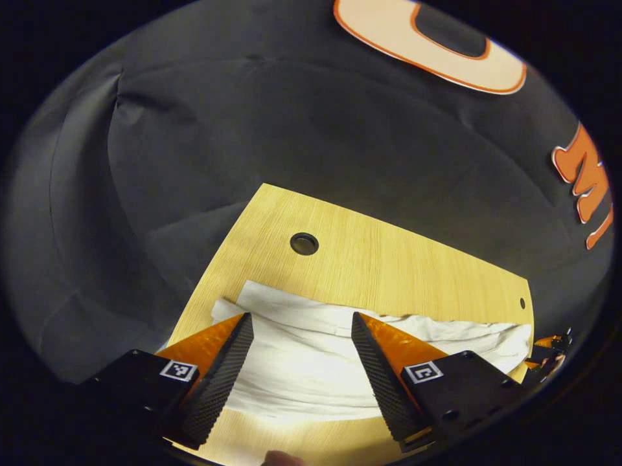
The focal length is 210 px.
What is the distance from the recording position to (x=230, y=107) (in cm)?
25.3

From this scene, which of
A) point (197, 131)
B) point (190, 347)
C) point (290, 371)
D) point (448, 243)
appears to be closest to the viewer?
point (190, 347)

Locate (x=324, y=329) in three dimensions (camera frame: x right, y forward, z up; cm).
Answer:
(2.1, 26.8, -15.6)

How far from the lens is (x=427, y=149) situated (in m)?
0.275

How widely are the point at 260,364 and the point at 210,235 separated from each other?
0.351m

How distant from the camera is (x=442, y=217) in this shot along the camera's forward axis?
1.266ft

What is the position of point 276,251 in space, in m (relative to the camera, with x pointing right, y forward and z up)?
(-0.058, 0.342, -0.035)

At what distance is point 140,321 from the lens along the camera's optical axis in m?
0.404

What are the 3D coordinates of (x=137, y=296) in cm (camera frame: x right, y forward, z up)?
(-44.4, 37.0, -18.3)

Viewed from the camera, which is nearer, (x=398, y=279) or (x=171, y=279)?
(x=398, y=279)

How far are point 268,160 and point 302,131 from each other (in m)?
0.091

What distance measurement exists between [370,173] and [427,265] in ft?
0.836

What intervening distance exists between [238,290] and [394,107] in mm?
386

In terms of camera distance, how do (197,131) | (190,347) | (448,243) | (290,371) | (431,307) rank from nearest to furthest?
(190,347) → (290,371) → (197,131) → (431,307) → (448,243)

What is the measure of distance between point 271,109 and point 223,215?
28.3 cm

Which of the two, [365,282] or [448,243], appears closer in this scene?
[365,282]

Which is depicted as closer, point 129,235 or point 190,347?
point 190,347

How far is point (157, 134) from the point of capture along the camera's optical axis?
0.766 feet

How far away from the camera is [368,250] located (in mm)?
389

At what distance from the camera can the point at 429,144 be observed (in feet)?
0.869

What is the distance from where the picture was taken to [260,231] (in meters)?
0.362

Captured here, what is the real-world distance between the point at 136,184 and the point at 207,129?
164 mm

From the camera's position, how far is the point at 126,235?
0.288 m
